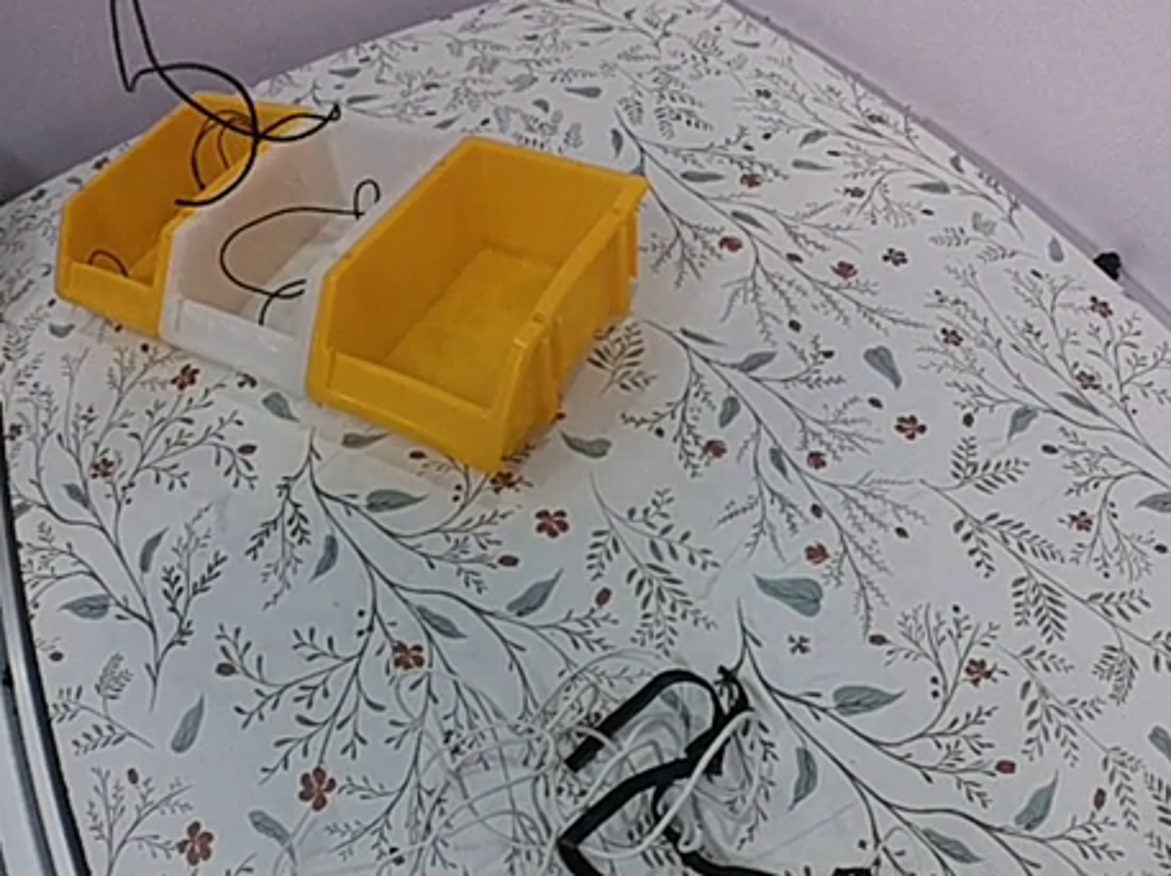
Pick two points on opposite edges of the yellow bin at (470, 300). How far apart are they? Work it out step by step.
True size ≈ 13.5 cm
Edges: (359, 239), (593, 338)
Apparent size = √((593 − 359)² + (338 − 239)²) = 254 px
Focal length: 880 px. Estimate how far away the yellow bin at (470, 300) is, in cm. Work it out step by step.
Depth = focal length × true size / apparent size = 880 × 13.5 / 254 = 46.8 cm
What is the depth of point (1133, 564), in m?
0.393
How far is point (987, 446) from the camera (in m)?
0.437
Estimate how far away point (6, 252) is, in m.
0.604
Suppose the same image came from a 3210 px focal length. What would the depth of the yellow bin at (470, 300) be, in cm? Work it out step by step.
Depth = focal length × true size / apparent size = 3210 × 13.5 / 254 = 170.6 cm
